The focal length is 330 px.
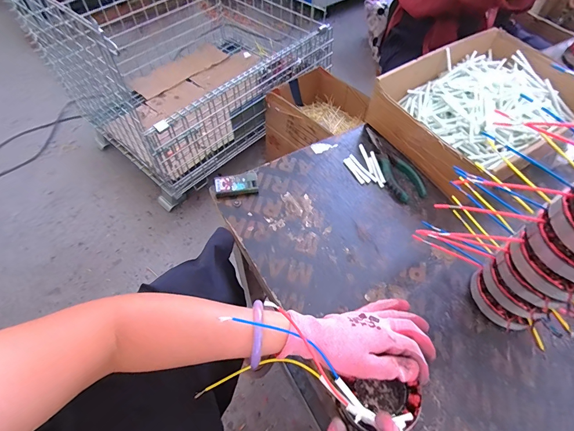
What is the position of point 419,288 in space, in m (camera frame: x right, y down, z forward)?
(0.180, 0.099, 0.448)

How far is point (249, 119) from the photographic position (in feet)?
3.69

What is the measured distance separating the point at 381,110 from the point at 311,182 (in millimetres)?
178

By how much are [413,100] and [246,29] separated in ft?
3.83

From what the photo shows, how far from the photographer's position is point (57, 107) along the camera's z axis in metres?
1.48

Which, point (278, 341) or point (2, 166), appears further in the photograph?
point (2, 166)

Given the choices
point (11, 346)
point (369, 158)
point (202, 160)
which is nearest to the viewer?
point (11, 346)

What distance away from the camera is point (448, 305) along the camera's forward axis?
43.8cm

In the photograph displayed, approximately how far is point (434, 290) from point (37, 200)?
1378 mm

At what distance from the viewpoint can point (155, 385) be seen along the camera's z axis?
39.3cm

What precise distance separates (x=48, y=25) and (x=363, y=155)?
1062mm

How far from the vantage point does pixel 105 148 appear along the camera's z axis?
135.5cm

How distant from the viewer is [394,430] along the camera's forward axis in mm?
288

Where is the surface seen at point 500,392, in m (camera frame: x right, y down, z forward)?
(0.246, 0.204, 0.380)

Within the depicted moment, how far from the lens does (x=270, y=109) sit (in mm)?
1127

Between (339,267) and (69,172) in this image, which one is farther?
(69,172)

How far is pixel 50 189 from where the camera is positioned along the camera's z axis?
1250 millimetres

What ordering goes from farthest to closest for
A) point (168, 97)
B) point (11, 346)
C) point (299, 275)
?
point (168, 97), point (299, 275), point (11, 346)

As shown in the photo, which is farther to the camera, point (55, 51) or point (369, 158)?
point (55, 51)

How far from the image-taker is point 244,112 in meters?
1.09

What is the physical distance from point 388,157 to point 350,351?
1.108ft

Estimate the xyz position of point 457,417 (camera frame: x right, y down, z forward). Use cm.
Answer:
(18.9, 22.3, 36.4)

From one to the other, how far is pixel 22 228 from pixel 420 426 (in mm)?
1331
